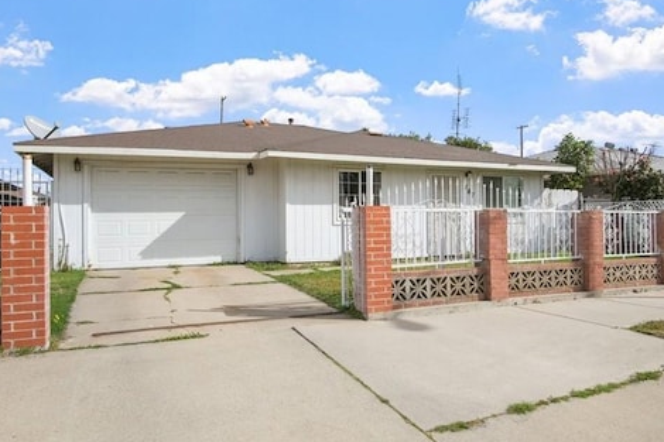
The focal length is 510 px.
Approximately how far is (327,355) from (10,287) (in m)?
3.26

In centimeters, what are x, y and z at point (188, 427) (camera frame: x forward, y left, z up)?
(350, 98, -141)

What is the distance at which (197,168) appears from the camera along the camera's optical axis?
12799 millimetres

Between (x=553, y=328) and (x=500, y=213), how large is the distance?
184cm

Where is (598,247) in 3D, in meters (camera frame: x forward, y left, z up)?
(8.39, -4.34, -0.43)

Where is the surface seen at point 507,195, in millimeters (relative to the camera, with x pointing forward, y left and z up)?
(15636, -5358, 780)

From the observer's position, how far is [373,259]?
6.66 m

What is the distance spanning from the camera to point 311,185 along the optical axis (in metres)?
13.0

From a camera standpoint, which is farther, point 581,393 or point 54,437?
point 581,393

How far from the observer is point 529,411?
383 cm

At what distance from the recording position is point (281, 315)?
6.99 m

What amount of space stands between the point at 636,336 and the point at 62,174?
37.4 feet

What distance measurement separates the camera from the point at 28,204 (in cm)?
525

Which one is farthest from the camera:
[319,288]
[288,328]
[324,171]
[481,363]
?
[324,171]

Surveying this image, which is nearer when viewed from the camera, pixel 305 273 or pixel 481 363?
pixel 481 363

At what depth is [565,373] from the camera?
470cm

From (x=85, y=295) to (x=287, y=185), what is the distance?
5662 mm

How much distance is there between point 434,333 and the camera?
6.04 metres

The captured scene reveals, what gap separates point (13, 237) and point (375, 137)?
12.7m

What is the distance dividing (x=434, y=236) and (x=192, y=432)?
15.8 ft

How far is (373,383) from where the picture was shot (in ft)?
14.4

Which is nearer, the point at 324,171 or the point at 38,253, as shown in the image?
the point at 38,253

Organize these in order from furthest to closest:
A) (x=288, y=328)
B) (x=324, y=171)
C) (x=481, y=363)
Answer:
(x=324, y=171)
(x=288, y=328)
(x=481, y=363)
